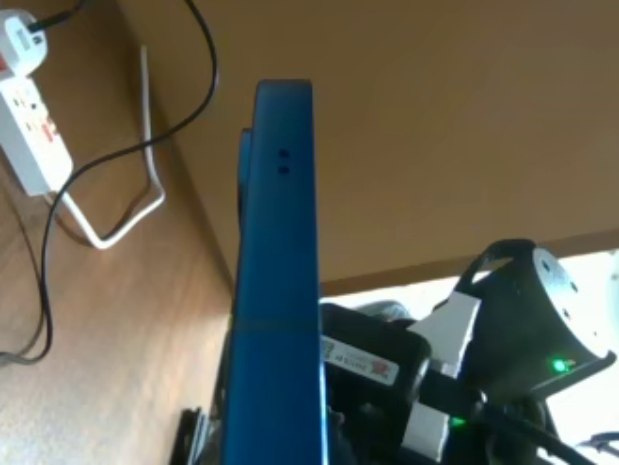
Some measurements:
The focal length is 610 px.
**Depth of the surface at (572, 253) from the viewer (centimeters)? Number only.**
96.1

**Find the depth of the surface at (300, 245). Use centimeters. Number only.**
8.7

**is the camera less than 50cm away from the surface at (147, 272)**
No.

**From the camera's point of view, is the surface at (377, 386) more than 14cm away?**
Yes.

